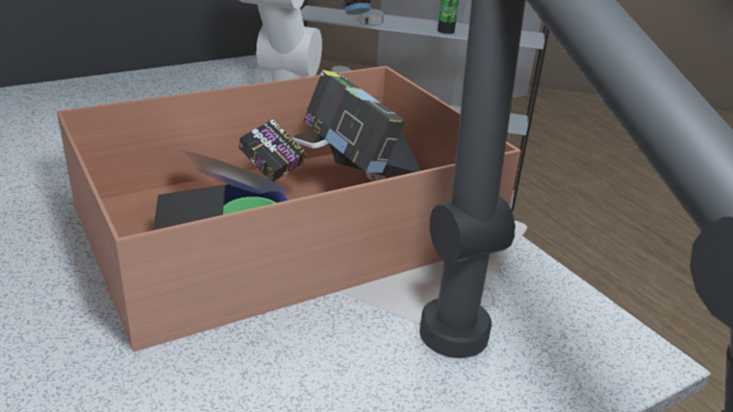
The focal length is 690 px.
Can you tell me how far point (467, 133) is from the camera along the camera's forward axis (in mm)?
773

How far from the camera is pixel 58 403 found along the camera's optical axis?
798 millimetres

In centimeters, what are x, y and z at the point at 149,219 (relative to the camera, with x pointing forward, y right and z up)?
(113.7, -35.6, -2.2)

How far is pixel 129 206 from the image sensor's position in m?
1.169

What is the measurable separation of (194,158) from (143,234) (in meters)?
0.305

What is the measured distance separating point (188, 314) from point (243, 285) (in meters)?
0.080

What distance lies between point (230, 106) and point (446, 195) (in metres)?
0.439

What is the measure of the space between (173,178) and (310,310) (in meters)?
0.422

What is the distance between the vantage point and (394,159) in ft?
3.786

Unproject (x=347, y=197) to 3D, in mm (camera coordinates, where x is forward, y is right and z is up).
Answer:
(931, -25, 12)

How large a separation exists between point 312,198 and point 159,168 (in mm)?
428

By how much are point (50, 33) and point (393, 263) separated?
1.050 m

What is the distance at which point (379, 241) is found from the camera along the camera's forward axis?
1.001 meters

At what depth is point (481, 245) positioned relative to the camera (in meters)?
0.819

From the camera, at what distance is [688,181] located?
0.457 meters

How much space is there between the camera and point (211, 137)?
1232mm

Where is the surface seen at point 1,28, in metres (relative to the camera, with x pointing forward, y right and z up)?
(1.525, -0.799, 0.390)

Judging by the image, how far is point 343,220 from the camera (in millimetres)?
947
